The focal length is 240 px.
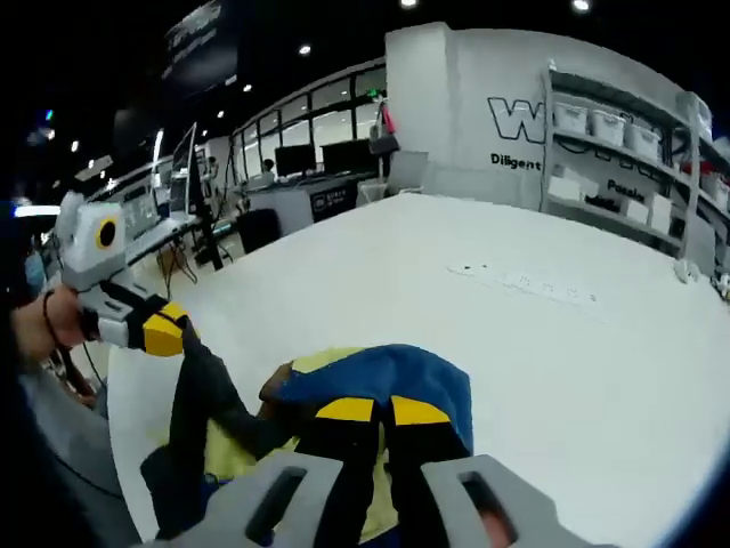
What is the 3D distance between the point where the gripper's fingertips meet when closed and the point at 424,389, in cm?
1.5

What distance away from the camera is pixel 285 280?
1.312 feet

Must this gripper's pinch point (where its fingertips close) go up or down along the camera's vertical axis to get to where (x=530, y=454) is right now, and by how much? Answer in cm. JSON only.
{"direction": "down", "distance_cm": 7.4}

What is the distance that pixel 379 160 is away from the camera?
2340mm

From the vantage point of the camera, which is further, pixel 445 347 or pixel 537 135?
pixel 537 135

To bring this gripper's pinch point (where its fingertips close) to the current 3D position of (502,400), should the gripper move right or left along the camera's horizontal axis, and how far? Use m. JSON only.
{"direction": "right", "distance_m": 0.096}

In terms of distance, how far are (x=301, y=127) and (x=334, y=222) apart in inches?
166.14

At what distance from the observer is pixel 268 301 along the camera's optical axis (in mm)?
346

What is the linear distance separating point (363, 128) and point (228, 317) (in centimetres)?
366.5

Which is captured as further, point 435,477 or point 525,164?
point 525,164

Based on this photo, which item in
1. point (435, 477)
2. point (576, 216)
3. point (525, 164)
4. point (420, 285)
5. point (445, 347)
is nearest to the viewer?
point (435, 477)

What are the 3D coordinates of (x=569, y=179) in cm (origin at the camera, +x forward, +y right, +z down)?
(132.3, 149.7, -84.0)

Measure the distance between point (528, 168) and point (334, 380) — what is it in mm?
2590

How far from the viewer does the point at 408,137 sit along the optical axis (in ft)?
7.034

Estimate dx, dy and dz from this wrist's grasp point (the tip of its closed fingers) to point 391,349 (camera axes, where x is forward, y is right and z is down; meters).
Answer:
(0.022, -0.004, -0.015)

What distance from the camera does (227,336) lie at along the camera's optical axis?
27.8 centimetres

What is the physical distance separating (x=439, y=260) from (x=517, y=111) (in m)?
2.392

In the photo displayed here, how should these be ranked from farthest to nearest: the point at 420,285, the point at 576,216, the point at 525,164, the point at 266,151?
the point at 266,151
the point at 525,164
the point at 576,216
the point at 420,285

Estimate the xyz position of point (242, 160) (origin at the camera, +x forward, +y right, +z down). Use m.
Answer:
(4.485, -3.284, -2.998)

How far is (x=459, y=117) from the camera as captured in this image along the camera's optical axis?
1950 millimetres

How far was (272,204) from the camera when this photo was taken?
2190 millimetres

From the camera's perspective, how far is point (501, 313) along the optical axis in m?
0.278

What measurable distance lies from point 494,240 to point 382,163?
222.5cm

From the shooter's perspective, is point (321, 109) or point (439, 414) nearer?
point (439, 414)

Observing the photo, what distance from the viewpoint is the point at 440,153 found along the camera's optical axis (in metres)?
2.066

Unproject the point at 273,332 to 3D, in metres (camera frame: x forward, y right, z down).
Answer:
(0.283, -0.137, 0.060)

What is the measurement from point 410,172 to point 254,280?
6.703 ft
